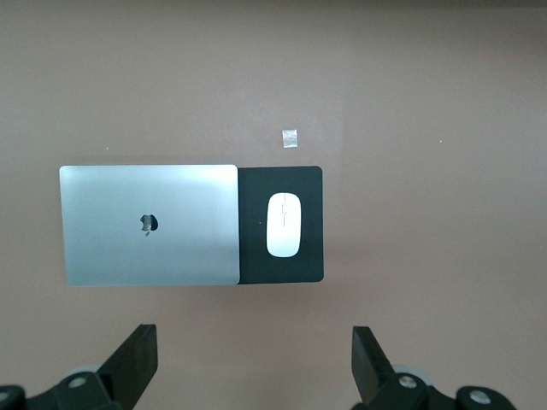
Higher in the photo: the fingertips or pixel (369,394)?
the fingertips
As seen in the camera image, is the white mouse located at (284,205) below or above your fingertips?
above
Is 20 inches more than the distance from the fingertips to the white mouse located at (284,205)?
yep
